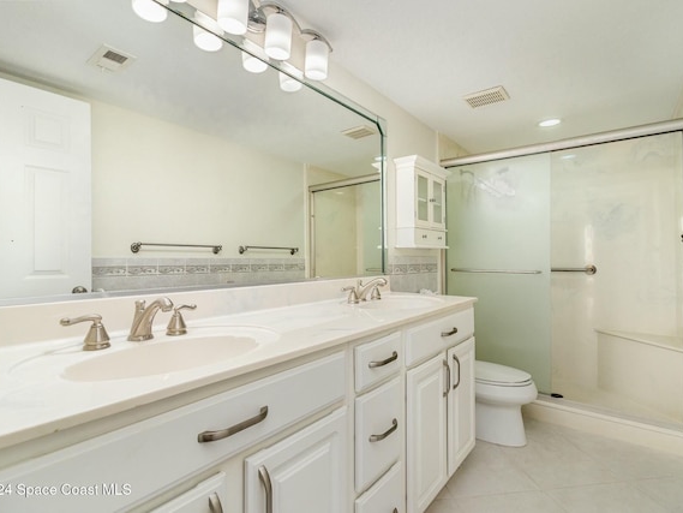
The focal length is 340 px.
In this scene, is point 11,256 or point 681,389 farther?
point 681,389

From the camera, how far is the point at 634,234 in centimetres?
268

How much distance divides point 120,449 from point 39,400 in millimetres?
143

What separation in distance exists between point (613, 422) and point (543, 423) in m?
0.38

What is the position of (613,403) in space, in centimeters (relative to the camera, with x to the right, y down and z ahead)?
(198, 106, 239)

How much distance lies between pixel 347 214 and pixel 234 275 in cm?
80

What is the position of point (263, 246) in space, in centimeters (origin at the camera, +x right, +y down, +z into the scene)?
(-32, -4, 141)

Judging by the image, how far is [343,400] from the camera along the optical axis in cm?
93

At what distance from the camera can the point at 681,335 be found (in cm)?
245

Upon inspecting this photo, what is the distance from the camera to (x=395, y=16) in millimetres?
1434

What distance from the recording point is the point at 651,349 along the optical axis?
93.3 inches

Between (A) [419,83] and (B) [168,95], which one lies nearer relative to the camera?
(B) [168,95]

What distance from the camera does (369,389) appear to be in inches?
40.4

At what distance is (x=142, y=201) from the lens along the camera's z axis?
1.06 meters

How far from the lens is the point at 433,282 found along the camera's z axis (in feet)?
8.51

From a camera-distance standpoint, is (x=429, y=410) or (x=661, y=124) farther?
(x=661, y=124)

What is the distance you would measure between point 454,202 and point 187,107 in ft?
7.00

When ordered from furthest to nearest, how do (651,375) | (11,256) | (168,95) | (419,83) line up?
(651,375) → (419,83) → (168,95) → (11,256)

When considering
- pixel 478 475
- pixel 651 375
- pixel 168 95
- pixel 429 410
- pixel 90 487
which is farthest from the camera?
pixel 651 375

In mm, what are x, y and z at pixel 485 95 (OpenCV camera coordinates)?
(905, -1008, 2086)

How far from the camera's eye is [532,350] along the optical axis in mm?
2385

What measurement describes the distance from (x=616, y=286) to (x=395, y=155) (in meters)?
2.21

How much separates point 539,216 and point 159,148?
7.85 ft
